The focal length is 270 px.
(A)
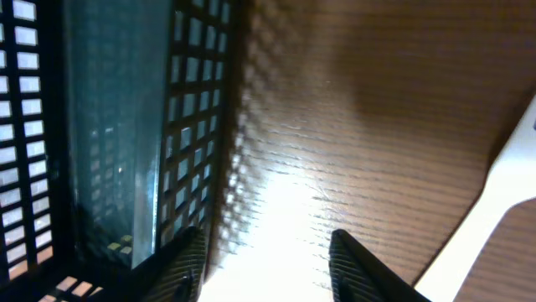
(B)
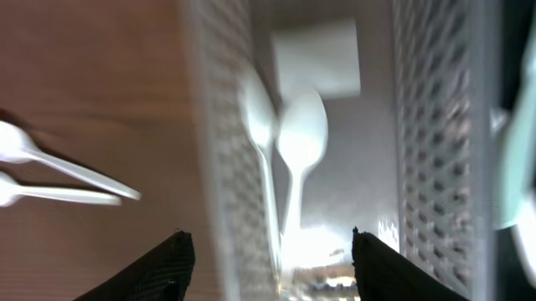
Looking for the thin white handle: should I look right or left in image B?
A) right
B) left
B
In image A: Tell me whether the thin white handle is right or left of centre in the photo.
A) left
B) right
B
